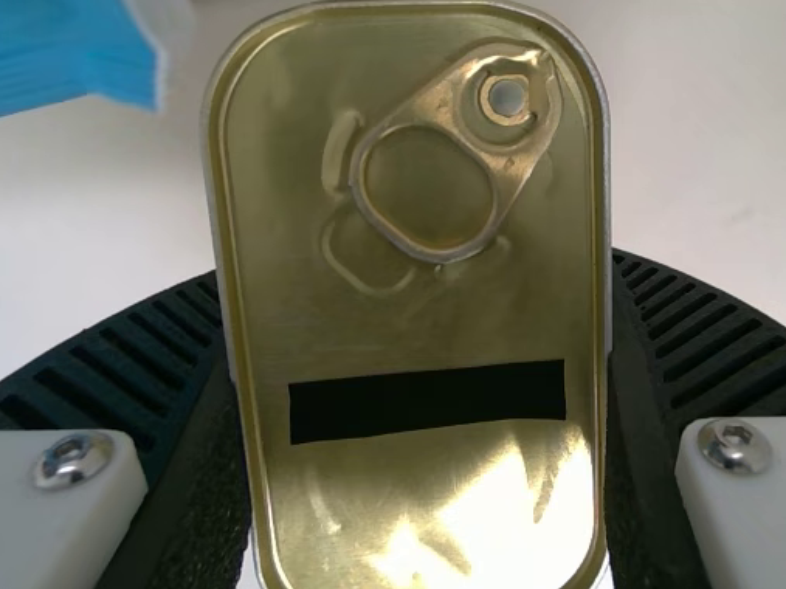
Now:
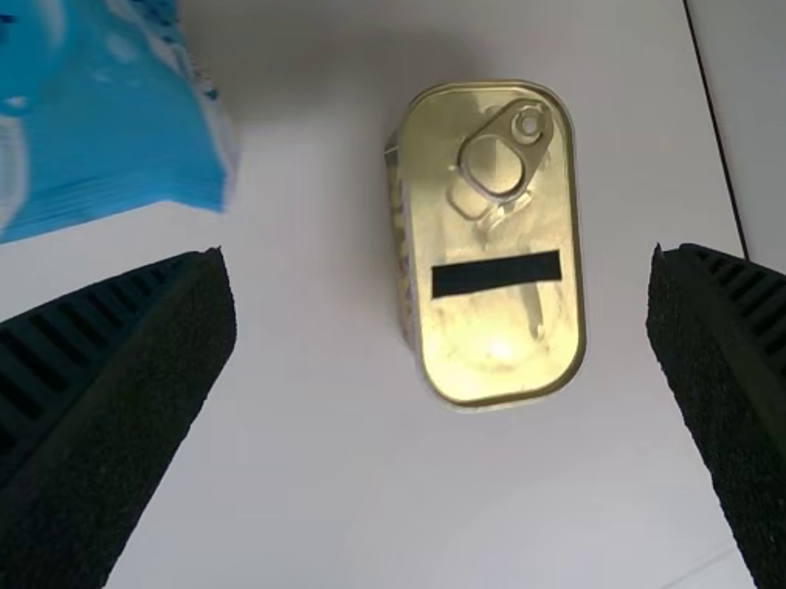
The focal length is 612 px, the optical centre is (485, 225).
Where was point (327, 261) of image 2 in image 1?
hidden
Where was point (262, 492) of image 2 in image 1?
hidden
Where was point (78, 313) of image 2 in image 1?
on the gripper
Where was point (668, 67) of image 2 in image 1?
out of view
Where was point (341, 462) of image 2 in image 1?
hidden
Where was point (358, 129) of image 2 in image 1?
hidden
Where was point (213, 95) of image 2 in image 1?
out of view
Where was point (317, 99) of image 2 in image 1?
out of view
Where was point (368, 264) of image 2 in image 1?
hidden
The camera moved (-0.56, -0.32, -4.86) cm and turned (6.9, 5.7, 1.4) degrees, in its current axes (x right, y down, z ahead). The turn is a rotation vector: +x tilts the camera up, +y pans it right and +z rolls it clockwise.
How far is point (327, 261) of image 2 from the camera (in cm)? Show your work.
In image 1: hidden, so can't triangulate
Estimated depth ≈ 21.7 cm
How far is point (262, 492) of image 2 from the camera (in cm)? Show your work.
In image 1: hidden, so can't triangulate
Estimated depth ≈ 21.6 cm
